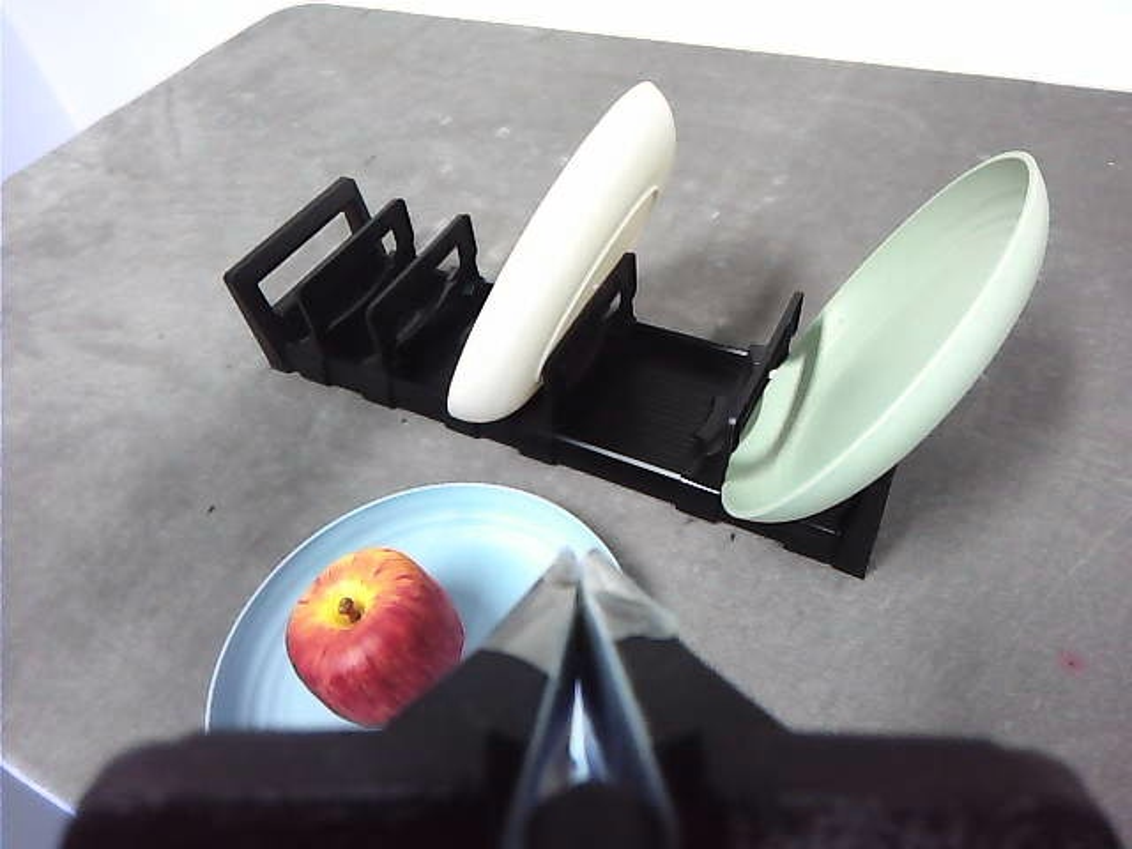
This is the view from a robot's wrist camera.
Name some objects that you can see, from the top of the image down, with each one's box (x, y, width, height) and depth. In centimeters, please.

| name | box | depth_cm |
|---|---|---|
| cream plate | [447, 83, 229, 340] | 33.4 |
| light green plate | [722, 152, 327, 370] | 38.6 |
| black dish rack | [225, 177, 670, 400] | 48.2 |
| light blue plate | [205, 483, 407, 247] | 42.1 |
| red apple | [287, 548, 176, 177] | 32.3 |

